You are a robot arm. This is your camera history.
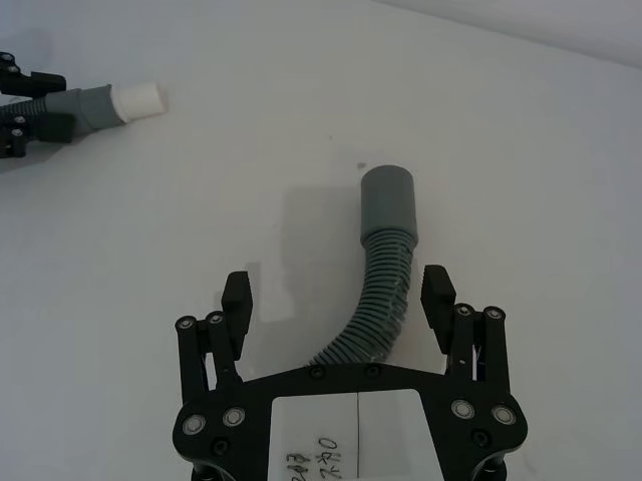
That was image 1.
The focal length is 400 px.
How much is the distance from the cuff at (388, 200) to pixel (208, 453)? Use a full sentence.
The cuff at (388, 200) and pixel (208, 453) are 0.117 m apart.
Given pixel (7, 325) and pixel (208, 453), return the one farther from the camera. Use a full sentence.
Measured from the camera, the farther of pixel (7, 325) and pixel (208, 453) is pixel (7, 325).
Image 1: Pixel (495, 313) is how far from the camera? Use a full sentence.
Measured from the camera, pixel (495, 313) is 0.148 m away.
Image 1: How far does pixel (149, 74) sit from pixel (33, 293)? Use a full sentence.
The 3D distance between pixel (33, 293) and pixel (149, 74) comes to 0.153 m.
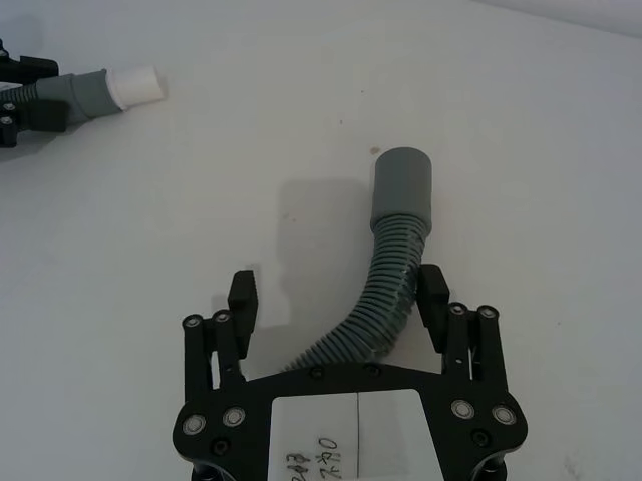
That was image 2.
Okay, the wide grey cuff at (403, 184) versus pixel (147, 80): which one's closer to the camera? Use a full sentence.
Looking at the wide grey cuff at (403, 184) and pixel (147, 80), what sits nearer the lens is the wide grey cuff at (403, 184).
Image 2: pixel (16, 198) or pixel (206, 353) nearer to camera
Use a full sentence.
From the camera's viewpoint, the closer of pixel (16, 198) and pixel (206, 353) is pixel (206, 353).
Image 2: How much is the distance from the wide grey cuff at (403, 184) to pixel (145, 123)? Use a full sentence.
Measured point to point, the wide grey cuff at (403, 184) and pixel (145, 123) are 0.150 m apart.
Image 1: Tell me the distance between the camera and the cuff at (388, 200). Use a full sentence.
The z-distance from the camera to the cuff at (388, 200) is 0.172 m.
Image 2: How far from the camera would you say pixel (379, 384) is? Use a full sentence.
In camera coordinates, pixel (379, 384) has a depth of 0.112 m.
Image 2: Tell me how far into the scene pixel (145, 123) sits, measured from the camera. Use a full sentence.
Pixel (145, 123) sits 0.219 m from the camera.
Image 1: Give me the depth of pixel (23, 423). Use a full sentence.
The camera depth at pixel (23, 423) is 0.164 m.
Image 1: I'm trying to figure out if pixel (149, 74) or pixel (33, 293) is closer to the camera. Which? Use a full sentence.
Of pixel (149, 74) and pixel (33, 293), the one in front from the camera's view is pixel (33, 293).
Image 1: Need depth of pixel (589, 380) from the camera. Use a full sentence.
In camera coordinates, pixel (589, 380) has a depth of 0.159 m.
